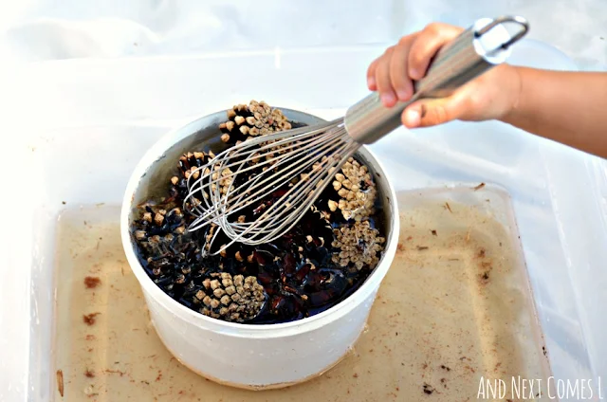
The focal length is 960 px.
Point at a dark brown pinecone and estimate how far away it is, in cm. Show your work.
Pixel: (230, 297)
Opposite edges: (194, 295), (265, 299)
Span in the image = √((265 - 194)² + (299 - 295)²) = 71 px
True span ≈ 5.0 cm
Distance = focal length · true span / span in the image = 960 · 5.0 / 71 = 67.6 cm
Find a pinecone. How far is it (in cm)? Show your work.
Pixel: (252, 121)
Opposite edges: (219, 128), (285, 117)
Span in the image = √((285 - 219)² + (128 - 117)²) = 67 px
True span ≈ 5.1 cm
Distance = focal length · true span / span in the image = 960 · 5.1 / 67 = 73.1 cm
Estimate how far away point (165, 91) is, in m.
0.870
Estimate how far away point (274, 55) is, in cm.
87.0
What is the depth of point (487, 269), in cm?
84.7
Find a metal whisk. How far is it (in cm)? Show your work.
Pixel: (323, 147)
Opposite edges: (190, 229), (525, 22)
Span in the image = √((525 - 190)² + (229 - 22)²) = 394 px
True span ≈ 28.4 cm
Distance = focal length · true span / span in the image = 960 · 28.4 / 394 = 69.2 cm
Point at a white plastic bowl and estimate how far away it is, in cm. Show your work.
Pixel: (248, 339)
Opposite edges: (141, 159), (321, 372)
Span in the image = √((321 - 141)² + (372 - 159)²) = 279 px
True span ≈ 20.8 cm
Distance = focal length · true span / span in the image = 960 · 20.8 / 279 = 71.6 cm
